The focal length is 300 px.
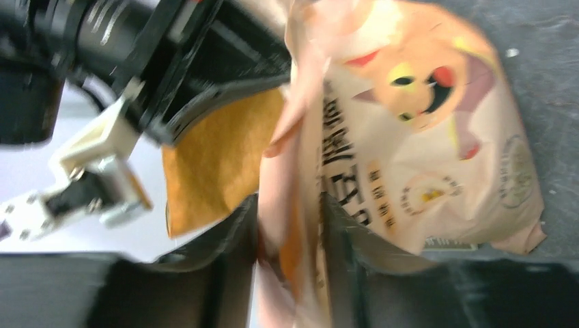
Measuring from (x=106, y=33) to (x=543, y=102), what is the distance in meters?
0.298

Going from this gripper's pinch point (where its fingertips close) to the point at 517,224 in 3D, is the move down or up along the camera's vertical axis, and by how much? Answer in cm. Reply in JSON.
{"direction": "down", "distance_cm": 2.5}

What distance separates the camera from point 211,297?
2.29 inches

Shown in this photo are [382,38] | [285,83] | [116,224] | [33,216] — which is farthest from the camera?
[285,83]

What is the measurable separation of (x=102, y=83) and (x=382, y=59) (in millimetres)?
178

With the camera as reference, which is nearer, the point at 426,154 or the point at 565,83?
the point at 426,154

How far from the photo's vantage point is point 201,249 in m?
0.081

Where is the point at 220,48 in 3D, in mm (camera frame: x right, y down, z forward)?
(-47, -74, 188)

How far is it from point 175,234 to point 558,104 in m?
0.436

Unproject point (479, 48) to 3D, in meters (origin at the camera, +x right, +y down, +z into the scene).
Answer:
(0.122, -0.077, 0.193)

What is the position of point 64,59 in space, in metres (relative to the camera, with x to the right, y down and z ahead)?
(-0.139, -0.063, 0.176)

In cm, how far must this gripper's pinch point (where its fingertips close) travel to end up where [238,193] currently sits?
29.2

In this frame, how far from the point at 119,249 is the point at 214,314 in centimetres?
63.6

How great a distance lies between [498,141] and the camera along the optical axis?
177mm

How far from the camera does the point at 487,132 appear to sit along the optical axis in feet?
0.583

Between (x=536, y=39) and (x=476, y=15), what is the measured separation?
5.6 cm

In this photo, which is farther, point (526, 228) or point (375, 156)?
point (526, 228)

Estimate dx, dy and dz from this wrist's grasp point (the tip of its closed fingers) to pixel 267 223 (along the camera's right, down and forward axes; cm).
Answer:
(-0.9, 0.5, -3.1)

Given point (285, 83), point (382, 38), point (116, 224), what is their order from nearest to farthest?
point (116, 224), point (382, 38), point (285, 83)

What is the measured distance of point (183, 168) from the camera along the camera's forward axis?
1.184 feet

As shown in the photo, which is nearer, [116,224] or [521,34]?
[116,224]

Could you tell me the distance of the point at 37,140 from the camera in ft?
0.651

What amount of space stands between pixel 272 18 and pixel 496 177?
17.8 centimetres

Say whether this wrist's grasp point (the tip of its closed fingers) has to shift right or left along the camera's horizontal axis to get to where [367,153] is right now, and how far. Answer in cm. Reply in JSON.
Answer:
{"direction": "right", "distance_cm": 4.5}

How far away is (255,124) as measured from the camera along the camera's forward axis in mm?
406

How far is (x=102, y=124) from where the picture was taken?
161 millimetres

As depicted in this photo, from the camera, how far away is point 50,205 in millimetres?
146
